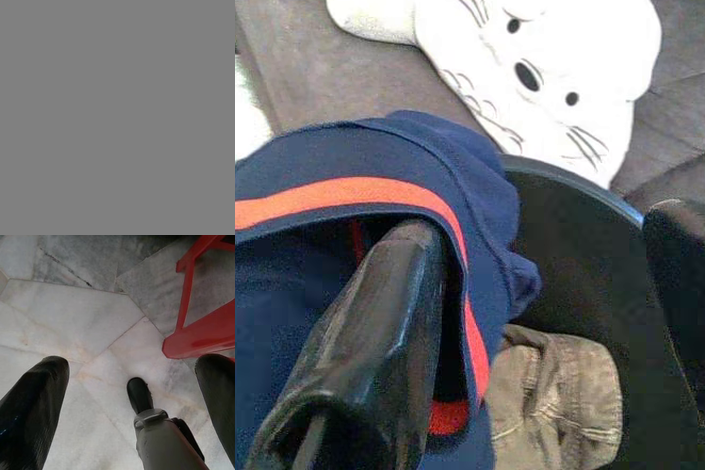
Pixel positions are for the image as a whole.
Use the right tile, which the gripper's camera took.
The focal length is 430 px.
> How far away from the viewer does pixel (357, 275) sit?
About 2.8 inches.
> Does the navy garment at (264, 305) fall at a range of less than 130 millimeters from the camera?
Yes.
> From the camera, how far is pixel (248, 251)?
About 4.0 inches.
